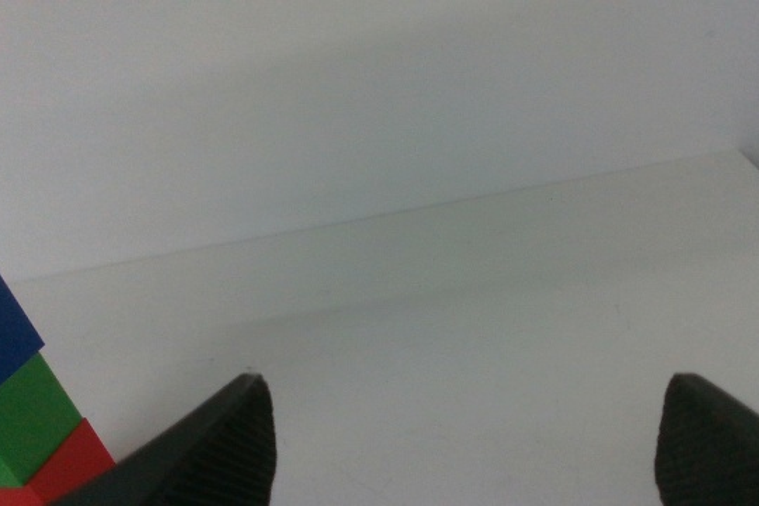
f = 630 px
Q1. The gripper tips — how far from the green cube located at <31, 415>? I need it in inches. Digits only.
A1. 12.2

